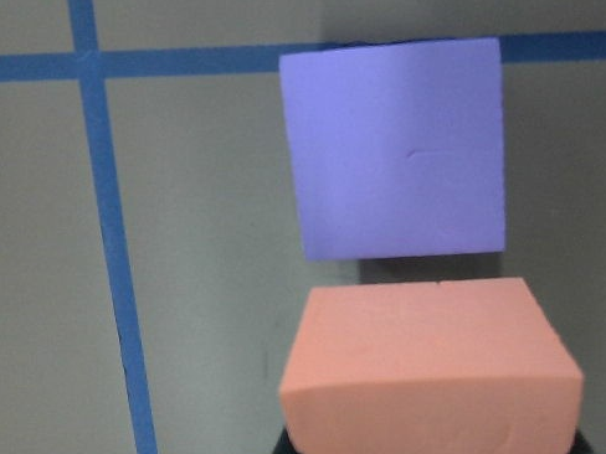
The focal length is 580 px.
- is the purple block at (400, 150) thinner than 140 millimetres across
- yes
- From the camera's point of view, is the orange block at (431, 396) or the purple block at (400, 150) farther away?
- The purple block is the farther one.
